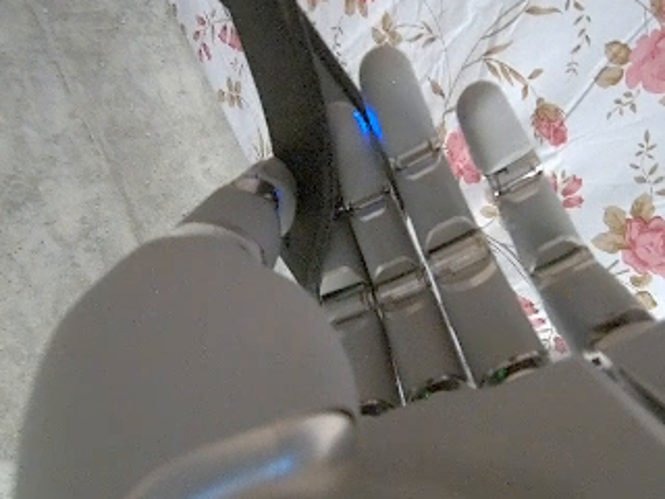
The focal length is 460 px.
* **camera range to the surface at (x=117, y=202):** 76.5 cm
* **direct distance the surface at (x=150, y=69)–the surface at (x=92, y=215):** 27.3 cm
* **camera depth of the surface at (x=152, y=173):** 81.1 cm
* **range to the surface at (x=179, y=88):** 87.7 cm
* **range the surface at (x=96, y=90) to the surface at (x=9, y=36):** 12.8 cm
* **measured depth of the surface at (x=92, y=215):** 73.9 cm
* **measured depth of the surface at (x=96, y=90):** 78.4 cm
